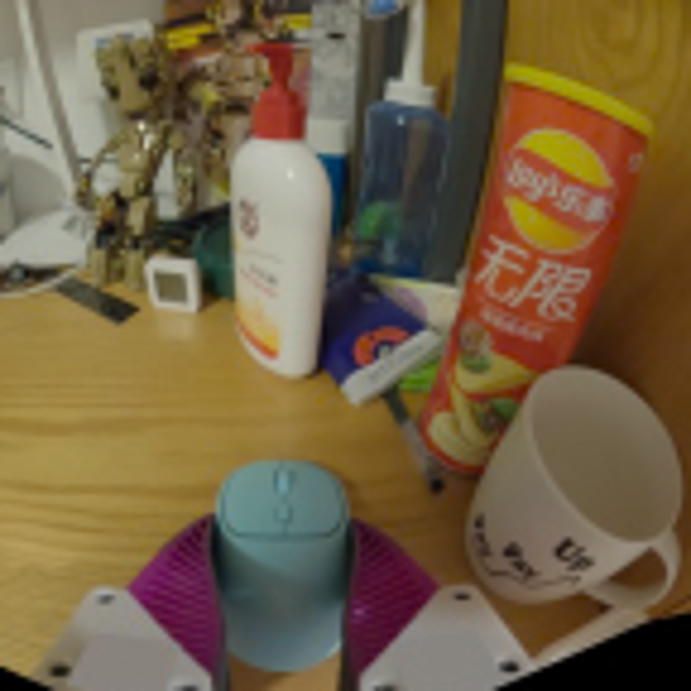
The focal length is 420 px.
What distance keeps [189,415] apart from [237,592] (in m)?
0.145

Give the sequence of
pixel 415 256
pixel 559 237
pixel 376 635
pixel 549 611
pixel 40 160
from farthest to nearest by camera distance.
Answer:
pixel 40 160, pixel 415 256, pixel 549 611, pixel 559 237, pixel 376 635

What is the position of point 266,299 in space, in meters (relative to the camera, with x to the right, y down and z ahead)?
(-0.046, -0.027, 0.243)

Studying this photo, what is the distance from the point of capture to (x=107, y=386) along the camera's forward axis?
250mm

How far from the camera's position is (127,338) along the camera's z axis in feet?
0.950

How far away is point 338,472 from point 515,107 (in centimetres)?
20.1

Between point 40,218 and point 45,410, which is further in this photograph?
point 40,218

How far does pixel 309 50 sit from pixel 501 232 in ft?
1.013

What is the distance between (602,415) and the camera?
0.609 ft

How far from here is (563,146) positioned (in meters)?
0.124

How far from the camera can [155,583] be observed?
94 mm

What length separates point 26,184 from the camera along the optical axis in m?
0.390

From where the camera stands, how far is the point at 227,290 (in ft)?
1.090

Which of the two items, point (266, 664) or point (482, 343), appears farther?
point (482, 343)

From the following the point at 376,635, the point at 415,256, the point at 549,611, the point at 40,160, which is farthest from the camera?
the point at 40,160

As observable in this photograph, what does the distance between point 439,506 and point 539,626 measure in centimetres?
9.5

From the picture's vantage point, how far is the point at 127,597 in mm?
83

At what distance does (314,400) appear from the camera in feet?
0.879

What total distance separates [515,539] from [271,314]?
0.180m

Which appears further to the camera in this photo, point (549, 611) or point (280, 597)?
point (549, 611)

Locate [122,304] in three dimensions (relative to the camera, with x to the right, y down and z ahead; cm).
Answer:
(-18.7, -3.7, 32.0)

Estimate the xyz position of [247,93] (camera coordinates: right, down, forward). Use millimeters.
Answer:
(-86, -250, 351)

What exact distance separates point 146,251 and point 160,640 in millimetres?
330
